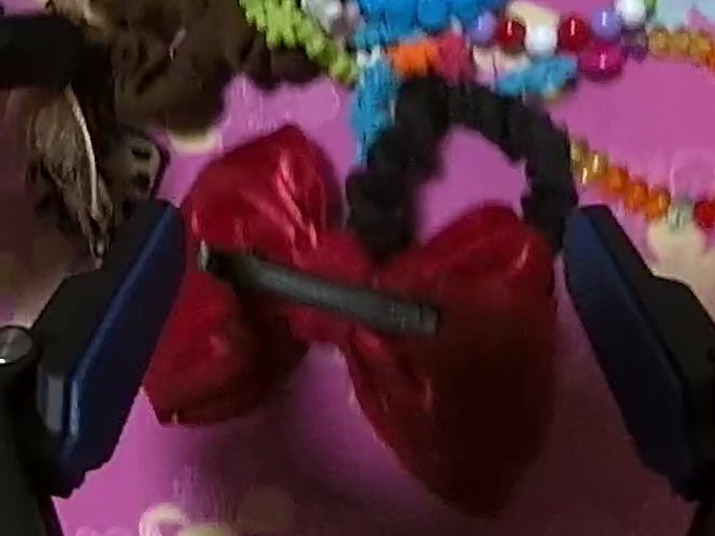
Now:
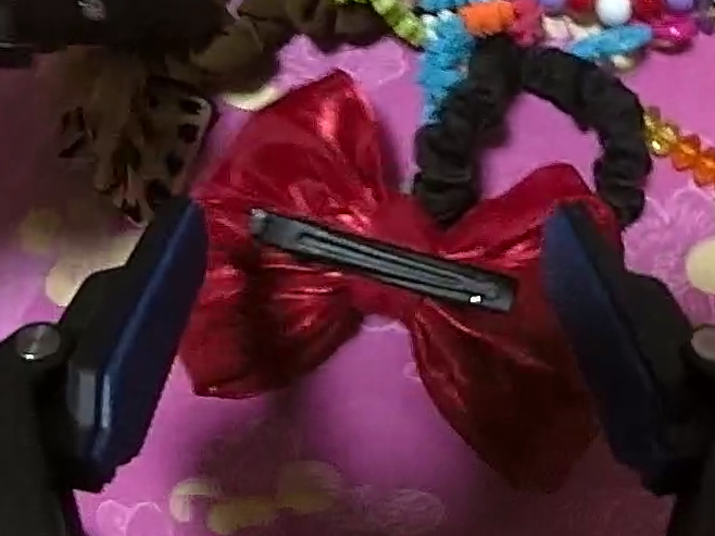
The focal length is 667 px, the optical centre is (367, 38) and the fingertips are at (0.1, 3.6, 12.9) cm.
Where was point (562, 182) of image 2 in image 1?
[492, 215]
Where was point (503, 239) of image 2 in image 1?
[435, 273]
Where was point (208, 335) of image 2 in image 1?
[167, 366]
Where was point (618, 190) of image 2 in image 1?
[548, 222]
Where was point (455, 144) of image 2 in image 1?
[382, 186]
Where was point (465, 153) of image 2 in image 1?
[395, 193]
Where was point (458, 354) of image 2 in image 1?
[396, 384]
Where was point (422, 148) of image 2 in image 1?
[352, 189]
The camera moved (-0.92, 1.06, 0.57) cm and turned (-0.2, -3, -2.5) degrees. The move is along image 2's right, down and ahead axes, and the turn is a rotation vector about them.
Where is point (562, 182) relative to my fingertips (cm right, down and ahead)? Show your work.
Same point in image 1: (492, 215)
Lens distortion: too large to triangulate
Depth by eye ≈ 13.7 cm
Right of the camera ≈ 4.2 cm
Down from the camera ≈ 3.1 cm
From the fingertips = (right, down, depth) - fingertips = (4.2, 3.1, 13.7) - (0.1, 3.6, 12.9) = (4.1, -0.5, 0.8) cm
If I closed now, would that point be between the fingertips? maybe
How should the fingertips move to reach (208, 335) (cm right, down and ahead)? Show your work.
Same point in image 1: (167, 366)
Lens distortion: too large to triangulate
Depth by eye ≈ 13.3 cm
Right of the camera ≈ -3.5 cm
Down from the camera ≈ 6.5 cm
From the fingertips = (right, down, depth) - fingertips = (-3.5, 6.5, 13.3) - (0.1, 3.6, 12.9) = (-3.6, 2.9, 0.4) cm
If I closed now, would that point be between the fingertips? no
